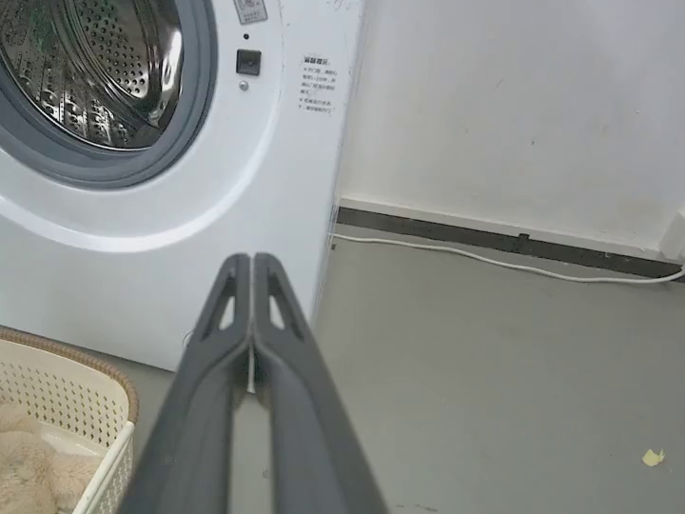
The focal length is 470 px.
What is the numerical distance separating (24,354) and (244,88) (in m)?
0.425

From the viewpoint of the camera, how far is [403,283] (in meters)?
0.976

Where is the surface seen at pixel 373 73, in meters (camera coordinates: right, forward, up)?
(0.057, 0.903, 0.347)

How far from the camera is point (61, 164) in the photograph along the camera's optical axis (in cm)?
50.1

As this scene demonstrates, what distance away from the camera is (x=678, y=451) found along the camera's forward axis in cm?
75.7

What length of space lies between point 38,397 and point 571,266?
1.031 metres

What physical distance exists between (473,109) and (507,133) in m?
0.081

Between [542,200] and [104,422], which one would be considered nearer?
[104,422]

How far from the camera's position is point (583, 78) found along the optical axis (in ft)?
2.920

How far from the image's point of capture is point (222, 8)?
390mm

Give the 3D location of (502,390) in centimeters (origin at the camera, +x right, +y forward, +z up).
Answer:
(24.2, 79.7, -20.6)

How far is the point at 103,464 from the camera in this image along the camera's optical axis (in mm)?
398

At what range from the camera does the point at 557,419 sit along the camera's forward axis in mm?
768

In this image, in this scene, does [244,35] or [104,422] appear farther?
[104,422]

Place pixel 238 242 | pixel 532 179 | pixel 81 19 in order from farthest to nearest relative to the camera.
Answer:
pixel 532 179 > pixel 81 19 > pixel 238 242

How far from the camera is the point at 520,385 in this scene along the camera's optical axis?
2.659 feet

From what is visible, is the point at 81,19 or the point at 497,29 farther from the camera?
the point at 497,29

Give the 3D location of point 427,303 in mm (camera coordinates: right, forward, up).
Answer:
(155, 938, -85)

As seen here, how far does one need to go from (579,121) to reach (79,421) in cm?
96.1

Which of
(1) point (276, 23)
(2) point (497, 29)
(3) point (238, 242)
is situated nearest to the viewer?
(1) point (276, 23)

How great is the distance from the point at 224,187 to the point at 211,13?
0.556ft

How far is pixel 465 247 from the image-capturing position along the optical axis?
1.093 m

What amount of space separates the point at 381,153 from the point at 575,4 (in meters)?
0.396
